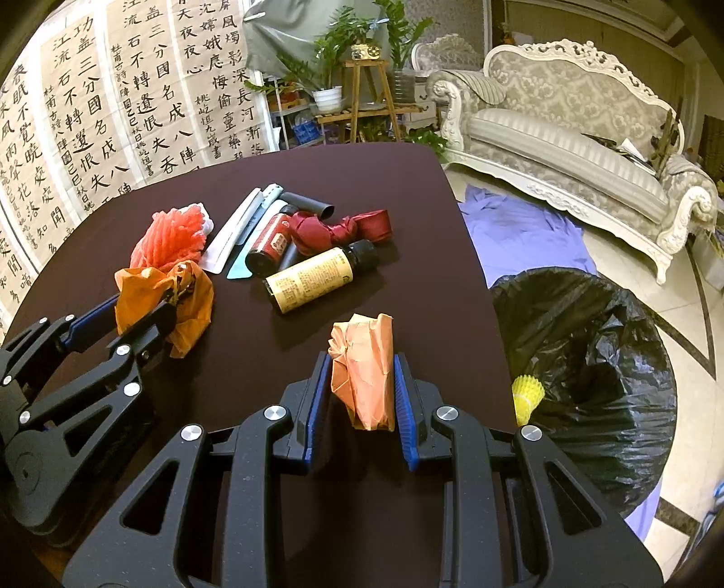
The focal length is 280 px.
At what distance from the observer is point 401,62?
42.44 inches

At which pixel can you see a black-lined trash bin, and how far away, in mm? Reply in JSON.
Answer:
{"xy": [588, 353], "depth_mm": 253}

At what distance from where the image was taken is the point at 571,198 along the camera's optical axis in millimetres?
1125

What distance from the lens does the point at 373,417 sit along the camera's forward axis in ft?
0.311

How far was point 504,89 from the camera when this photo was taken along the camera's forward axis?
143.2cm

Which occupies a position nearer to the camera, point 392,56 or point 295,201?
point 295,201

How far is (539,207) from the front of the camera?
131.7 centimetres

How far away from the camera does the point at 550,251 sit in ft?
3.522

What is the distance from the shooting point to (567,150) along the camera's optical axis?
0.981m

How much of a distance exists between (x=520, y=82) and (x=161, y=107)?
2143 mm

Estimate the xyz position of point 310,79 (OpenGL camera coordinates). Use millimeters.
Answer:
(-273, 1083, -1094)

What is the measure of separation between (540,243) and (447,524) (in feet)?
4.534

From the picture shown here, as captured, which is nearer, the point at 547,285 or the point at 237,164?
the point at 547,285

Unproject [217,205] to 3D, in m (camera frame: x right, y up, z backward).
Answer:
(-0.172, 0.103, -0.285)

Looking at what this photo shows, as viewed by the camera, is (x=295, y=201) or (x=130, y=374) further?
(x=295, y=201)

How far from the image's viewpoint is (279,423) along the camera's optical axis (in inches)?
2.84

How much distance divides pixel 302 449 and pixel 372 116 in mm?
1559

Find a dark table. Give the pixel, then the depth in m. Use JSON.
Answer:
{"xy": [407, 204], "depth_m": 0.241}

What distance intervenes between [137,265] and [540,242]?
141.5 centimetres
